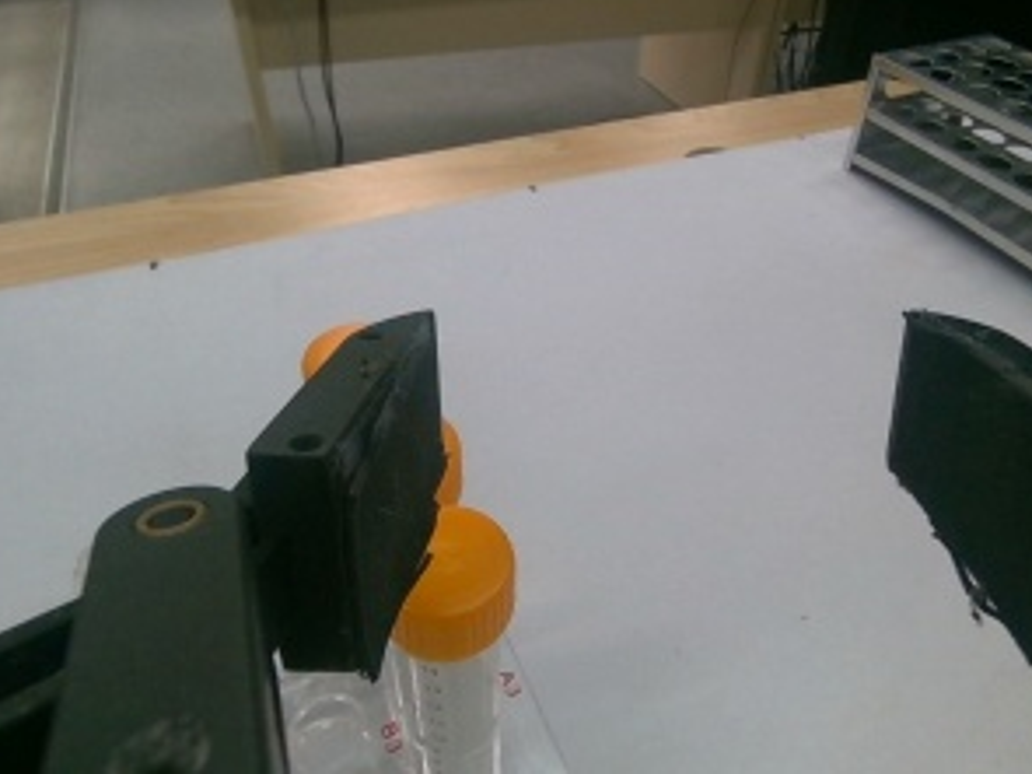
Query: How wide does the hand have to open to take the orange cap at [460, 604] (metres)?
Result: approximately 0.014 m
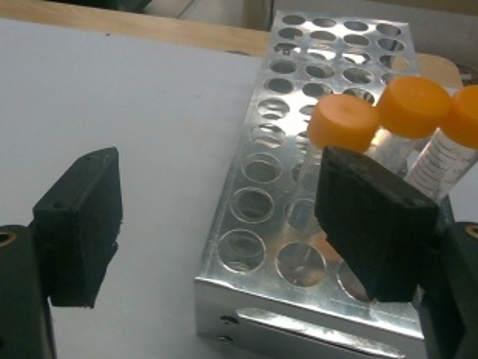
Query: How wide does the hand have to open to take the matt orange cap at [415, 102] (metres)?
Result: approximately 0.020 m
